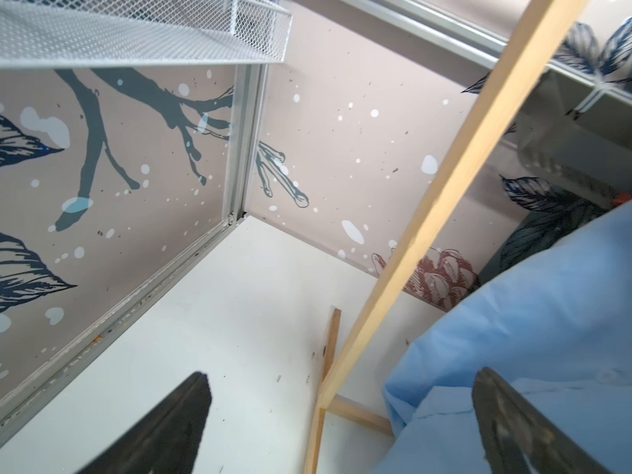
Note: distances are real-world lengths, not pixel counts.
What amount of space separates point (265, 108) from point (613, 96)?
0.520 m

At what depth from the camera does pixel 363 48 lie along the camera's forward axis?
16.42 inches

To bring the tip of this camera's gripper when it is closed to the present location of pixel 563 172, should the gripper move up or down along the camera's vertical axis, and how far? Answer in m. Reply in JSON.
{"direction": "up", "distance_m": 0.116}

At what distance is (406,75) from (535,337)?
0.387 m

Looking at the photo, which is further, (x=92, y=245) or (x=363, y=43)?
(x=363, y=43)

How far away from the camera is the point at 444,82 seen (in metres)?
0.403

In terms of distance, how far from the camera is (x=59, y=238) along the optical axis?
1.009ft

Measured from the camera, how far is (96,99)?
0.921ft

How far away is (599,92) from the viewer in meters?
0.299

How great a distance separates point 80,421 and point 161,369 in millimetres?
75

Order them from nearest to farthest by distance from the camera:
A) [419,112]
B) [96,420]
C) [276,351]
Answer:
[96,420] < [276,351] < [419,112]

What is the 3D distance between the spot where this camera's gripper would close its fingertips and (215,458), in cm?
28.5

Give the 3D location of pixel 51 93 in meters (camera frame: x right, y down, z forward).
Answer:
(-0.227, -0.117, 0.246)

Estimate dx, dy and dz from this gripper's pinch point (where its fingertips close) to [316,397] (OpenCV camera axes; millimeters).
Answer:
(-5, 144, 249)

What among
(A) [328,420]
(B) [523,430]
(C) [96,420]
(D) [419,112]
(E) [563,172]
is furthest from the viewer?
(D) [419,112]

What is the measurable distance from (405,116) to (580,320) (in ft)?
1.166

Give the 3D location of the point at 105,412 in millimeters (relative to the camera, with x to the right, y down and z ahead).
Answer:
(-219, 172, 300)

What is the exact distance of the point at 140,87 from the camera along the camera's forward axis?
0.316 meters

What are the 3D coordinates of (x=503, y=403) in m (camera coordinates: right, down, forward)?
(0.054, 0.045, 0.073)

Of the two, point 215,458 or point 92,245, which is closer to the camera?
point 215,458

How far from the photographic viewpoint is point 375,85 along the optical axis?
0.437 meters

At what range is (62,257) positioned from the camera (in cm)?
32.1

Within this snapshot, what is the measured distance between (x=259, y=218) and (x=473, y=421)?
0.531m

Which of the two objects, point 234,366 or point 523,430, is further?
point 234,366

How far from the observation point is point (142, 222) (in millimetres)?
410

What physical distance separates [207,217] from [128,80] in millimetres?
294

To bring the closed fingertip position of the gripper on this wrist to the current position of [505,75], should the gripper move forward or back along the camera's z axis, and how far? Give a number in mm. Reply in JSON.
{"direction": "forward", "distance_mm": 22}
